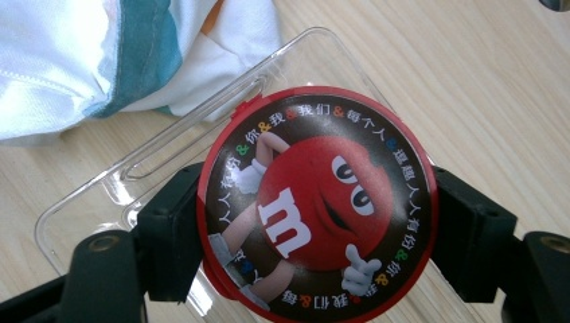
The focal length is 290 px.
> Work out whether the spot at pixel <428, 54> or the round red tin at pixel <316, 205> is the more distant one.
spot at pixel <428, 54>
> Depth to the spot at pixel <67, 158>, please. Report lengths in cm. Just the number.
19.4
> Depth to the spot at pixel <534, 206>, please. Report lengths in cm. Just the number.
23.3
> Give me the range from the camera to the spot at pixel <445, 43>. Report lengths in cm. Just the number.
24.0
